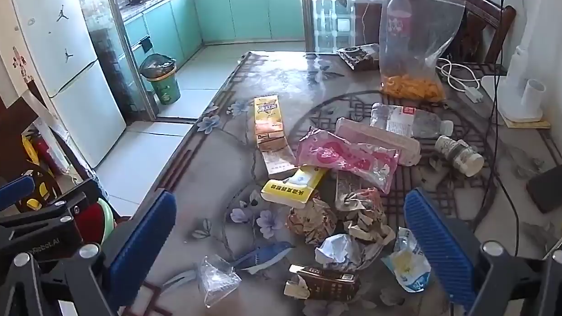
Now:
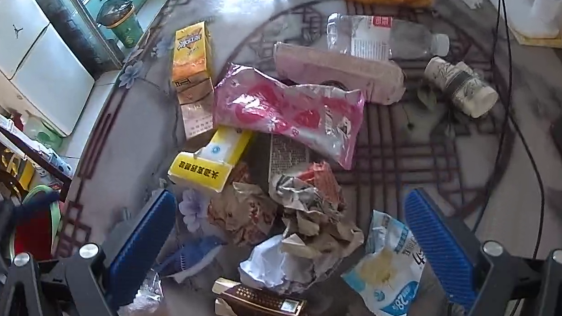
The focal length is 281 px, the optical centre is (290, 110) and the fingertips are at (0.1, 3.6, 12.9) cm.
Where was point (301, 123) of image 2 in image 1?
[358, 167]
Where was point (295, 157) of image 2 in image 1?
[353, 187]
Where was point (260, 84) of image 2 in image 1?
[332, 141]
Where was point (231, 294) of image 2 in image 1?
[305, 271]
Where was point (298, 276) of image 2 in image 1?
[353, 258]
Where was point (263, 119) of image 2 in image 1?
[336, 162]
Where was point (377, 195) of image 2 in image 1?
[400, 220]
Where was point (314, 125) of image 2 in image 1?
[366, 168]
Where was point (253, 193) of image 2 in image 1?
[324, 207]
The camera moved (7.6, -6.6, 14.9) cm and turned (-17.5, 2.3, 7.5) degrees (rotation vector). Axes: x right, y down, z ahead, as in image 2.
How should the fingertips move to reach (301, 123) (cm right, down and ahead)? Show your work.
In image 1: (358, 167)
Lens distortion: small
Corrected for the turn = (358, 167) rotated by (17.5, -2.3, -7.5) degrees = (347, 72)
Shift in y = 72 - 123 = -51 px
Pixels from centre = 72 - 110 = -38 px
Depth = (focal length * move down - pixels from centre * move ahead) / shift = (281 * (-6.6) - (-38) * 14.9) / (-51) = (-1854.6 - (-566.2)) / (-51) = -1288.4 / (-51) = 25.3 cm
Right of the camera = (x - centre x) * depth / focal length = (301 - 290) * 25.3 / 281 = 1.0 cm
Down from the camera = (y - centre y) * depth / focal length = (123 - 110) * 25.3 / 281 = 1.2 cm
Offset = (right, down, depth) - fingertips = (1.0, 1.2, 25.3) - (0.1, 3.6, 12.9) = (0.9, -2.4, 12.4) cm
Between the fingers? no
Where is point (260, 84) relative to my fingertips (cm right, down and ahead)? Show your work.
In image 1: (332, 141)
Lens distortion: small
Corrected for the turn = (332, 141) rotated by (17.5, -2.3, -7.5) degrees = (319, 50)
Shift in x = 319 - 260 = 59 px
Pixels from centre = 319 - 290 = 29 px
Depth = (focal length * move right - pixels from centre * move ahead) / shift = (281 * 7.6 - 29 * 14.9) / 59 = (2135.6 - 432.1) / 59 = 1703.5 / 59 = 28.9 cm
Right of the camera = (x - centre x) * depth / focal length = (260 - 290) * 28.9 / 281 = -3.1 cm
Down from the camera = (y - centre y) * depth / focal length = (84 - 110) * 28.9 / 281 = -2.7 cm
Offset = (right, down, depth) - fingertips = (-3.1, -2.7, 28.9) - (0.1, 3.6, 12.9) = (-3.2, -6.3, 16.0) cm
Between the fingers? no
